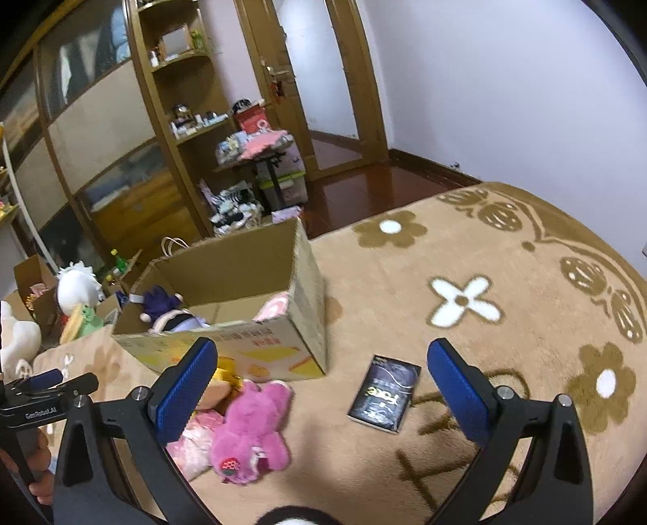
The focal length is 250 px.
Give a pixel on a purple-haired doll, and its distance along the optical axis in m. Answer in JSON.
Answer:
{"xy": [170, 313], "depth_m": 0.284}

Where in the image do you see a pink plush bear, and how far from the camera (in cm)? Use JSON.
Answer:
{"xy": [255, 432], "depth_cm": 17.6}

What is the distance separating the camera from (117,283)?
820 mm

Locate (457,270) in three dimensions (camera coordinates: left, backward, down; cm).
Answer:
(-17.4, -28.8, 0.3)

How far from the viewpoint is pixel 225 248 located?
0.30 m

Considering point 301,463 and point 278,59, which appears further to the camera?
point 278,59

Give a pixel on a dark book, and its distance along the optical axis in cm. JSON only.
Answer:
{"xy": [384, 394], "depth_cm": 18.5}

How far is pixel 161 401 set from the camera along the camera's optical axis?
0.06 m

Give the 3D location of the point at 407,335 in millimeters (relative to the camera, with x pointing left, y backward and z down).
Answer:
(-88, -244, 71)

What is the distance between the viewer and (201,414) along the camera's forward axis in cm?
20.3

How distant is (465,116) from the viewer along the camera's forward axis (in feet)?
3.48

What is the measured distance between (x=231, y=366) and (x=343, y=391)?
0.370 feet

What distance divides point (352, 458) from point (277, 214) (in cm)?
122.3

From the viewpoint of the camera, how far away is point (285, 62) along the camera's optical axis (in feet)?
4.23

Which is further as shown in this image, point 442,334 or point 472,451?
point 442,334

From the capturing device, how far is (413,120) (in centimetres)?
150.2

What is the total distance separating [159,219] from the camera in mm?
1168

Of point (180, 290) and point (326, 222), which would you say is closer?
point (180, 290)

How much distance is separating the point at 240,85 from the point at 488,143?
5.190 feet

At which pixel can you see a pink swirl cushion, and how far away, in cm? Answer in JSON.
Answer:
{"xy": [273, 307], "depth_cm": 25.2}

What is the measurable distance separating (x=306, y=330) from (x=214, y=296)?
0.702 feet

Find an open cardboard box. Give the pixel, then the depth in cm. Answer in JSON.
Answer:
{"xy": [299, 323], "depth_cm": 18.9}
